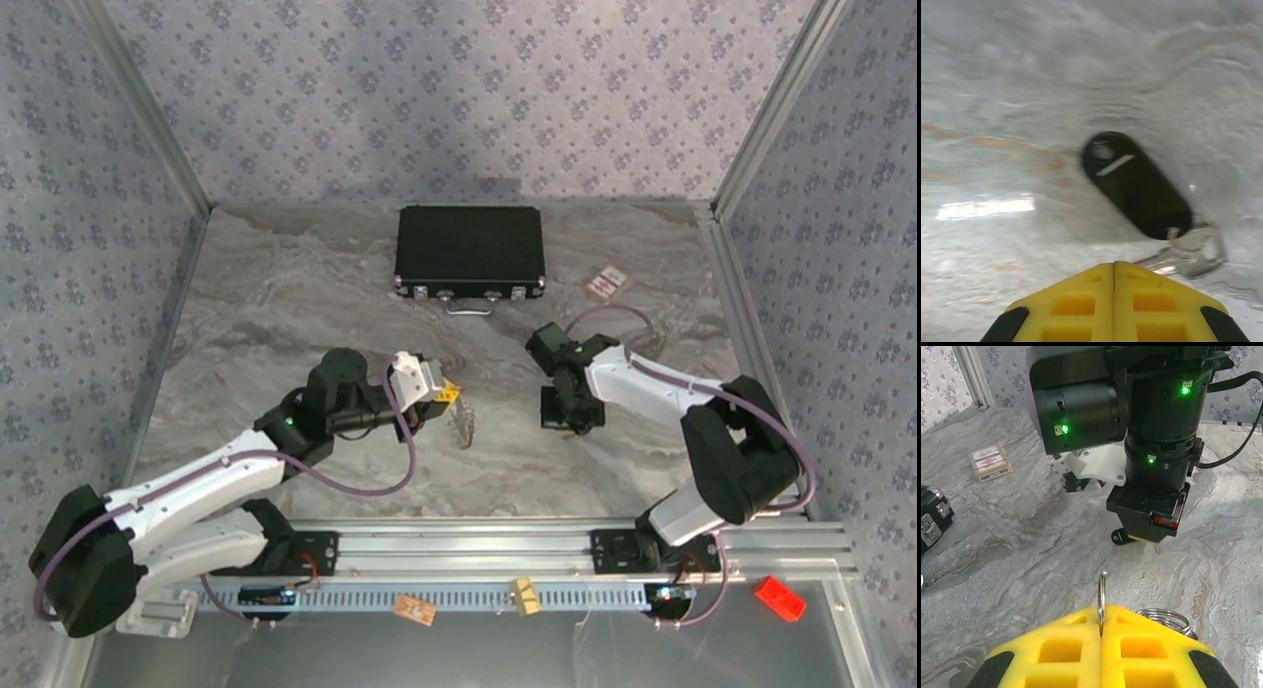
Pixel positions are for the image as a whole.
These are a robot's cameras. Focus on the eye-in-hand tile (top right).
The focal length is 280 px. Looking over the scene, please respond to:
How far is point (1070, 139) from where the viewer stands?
9.2 centimetres

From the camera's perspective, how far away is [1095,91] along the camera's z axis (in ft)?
0.28

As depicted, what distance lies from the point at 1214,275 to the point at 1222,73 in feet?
0.26

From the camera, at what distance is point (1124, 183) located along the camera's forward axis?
0.10 meters

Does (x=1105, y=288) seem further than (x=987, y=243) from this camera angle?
No

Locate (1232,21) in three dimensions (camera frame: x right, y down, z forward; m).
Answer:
(0.041, -0.044, 0.077)

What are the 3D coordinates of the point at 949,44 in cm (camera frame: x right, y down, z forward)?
(-4.1, -3.7, 8.3)

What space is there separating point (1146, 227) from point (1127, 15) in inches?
2.78

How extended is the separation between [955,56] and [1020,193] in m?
0.05

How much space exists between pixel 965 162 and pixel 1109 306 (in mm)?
66

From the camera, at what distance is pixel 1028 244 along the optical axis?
108mm

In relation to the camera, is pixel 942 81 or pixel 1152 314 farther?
pixel 942 81

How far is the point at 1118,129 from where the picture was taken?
9.1 centimetres

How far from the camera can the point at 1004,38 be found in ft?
0.27

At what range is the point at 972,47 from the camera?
8.3 cm

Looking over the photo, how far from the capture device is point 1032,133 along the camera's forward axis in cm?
9.2
